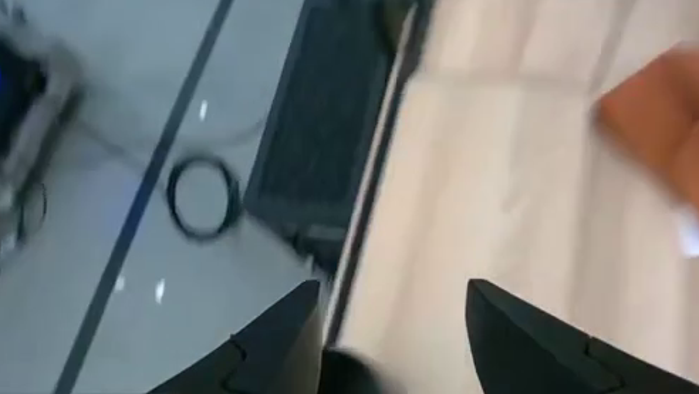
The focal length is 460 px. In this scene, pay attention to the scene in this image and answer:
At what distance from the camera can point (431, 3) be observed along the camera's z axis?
0.616 meters

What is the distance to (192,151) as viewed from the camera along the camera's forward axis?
1.741 m

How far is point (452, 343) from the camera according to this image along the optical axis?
15.83 inches

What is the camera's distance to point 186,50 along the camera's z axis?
1.991 m

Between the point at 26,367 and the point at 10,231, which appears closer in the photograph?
the point at 26,367

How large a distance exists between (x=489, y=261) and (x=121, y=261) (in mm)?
1483

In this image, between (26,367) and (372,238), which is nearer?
(372,238)

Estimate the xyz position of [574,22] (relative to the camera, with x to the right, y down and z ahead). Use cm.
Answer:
(27.2, -21.0, 56.2)

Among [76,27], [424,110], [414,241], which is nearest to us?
[414,241]

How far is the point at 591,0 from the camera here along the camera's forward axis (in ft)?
1.862

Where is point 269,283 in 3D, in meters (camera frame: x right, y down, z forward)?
(-0.244, 0.265, 1.392)

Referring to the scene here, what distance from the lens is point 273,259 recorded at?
1.423 meters

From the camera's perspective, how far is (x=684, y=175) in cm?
44.0

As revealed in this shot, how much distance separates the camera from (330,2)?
3.500 ft

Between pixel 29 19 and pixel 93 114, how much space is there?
33.67 inches

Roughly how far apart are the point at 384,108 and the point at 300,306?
473mm

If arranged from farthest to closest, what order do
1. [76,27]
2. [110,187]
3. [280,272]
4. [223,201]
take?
1. [76,27]
2. [110,187]
3. [223,201]
4. [280,272]

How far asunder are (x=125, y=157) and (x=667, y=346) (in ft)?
5.983

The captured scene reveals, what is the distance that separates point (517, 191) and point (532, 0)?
29.0cm

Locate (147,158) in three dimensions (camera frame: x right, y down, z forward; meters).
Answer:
(-0.772, -0.144, 1.769)

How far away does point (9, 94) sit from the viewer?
1823mm

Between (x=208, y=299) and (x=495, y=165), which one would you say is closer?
(x=495, y=165)
